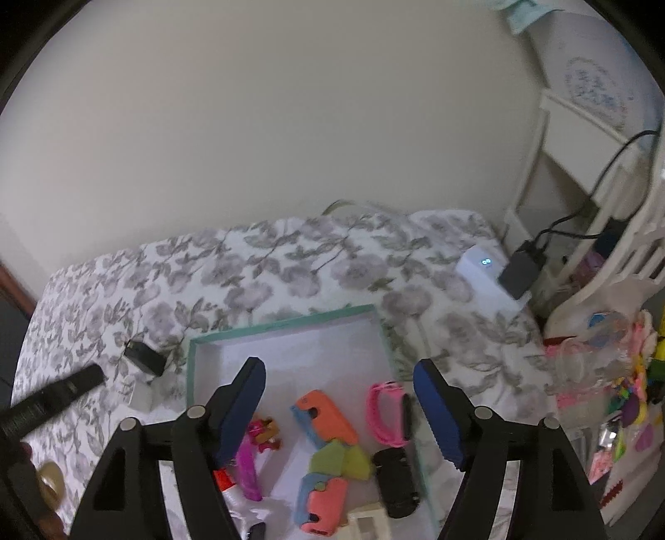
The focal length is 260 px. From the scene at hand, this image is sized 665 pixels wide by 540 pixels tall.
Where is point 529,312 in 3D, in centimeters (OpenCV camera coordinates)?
(28.7, 2.9, 30.3)

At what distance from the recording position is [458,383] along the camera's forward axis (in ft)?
0.853

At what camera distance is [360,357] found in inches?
11.27

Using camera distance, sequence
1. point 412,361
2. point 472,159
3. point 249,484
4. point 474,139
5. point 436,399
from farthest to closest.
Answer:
1. point 472,159
2. point 474,139
3. point 412,361
4. point 249,484
5. point 436,399

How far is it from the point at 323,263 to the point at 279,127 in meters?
0.228

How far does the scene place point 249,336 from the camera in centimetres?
29.5

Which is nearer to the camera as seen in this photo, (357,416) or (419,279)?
(357,416)

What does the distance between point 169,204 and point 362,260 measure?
0.397m

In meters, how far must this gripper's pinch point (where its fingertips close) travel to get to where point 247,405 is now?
0.056

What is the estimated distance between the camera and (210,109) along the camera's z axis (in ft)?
0.936

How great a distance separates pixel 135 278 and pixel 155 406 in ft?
0.898

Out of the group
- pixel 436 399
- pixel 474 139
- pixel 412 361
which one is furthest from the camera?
pixel 474 139

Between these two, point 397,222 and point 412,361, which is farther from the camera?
point 397,222

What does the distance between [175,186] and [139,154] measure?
4.22 inches

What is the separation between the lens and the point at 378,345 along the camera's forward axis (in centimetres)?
29.3

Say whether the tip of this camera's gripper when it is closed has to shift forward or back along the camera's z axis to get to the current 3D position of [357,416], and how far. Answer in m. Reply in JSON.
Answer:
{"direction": "forward", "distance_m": 0.118}

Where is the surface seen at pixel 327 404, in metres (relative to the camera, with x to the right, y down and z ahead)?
(-0.009, 0.110, 0.237)

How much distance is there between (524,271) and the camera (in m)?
0.250

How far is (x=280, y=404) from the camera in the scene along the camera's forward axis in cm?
25.8

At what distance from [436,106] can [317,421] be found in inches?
17.99

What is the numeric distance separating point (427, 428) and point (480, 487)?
0.744 ft

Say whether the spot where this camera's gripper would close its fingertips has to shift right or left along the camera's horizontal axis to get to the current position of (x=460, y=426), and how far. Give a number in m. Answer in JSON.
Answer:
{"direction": "right", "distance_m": 0.037}

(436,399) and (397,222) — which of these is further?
(397,222)

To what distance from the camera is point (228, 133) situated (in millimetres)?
324

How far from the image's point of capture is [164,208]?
1.361 ft

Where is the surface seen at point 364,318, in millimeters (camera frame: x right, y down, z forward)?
(33, 32, 309)

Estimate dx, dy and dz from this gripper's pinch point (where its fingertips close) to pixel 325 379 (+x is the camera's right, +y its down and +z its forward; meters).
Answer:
(-0.014, 0.059, 0.144)
